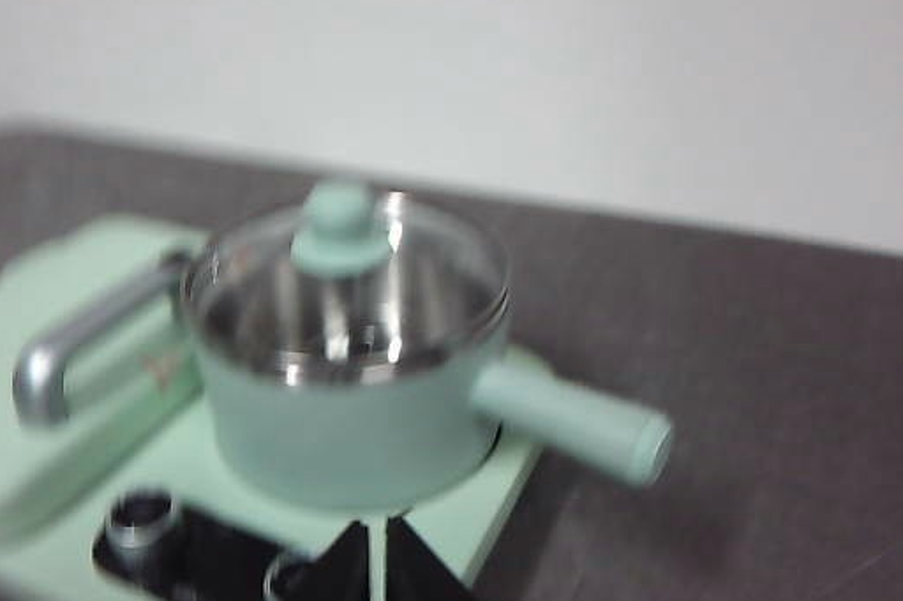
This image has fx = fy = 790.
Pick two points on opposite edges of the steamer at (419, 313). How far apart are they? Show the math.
Physical size ≈ 15.3 cm
Endpoints: (404, 194), (442, 491)
Apparent size = √((442 - 404)² + (491 - 194)²) = 299 px
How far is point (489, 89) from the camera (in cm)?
73.9
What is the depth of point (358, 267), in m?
0.351
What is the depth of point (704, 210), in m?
0.708
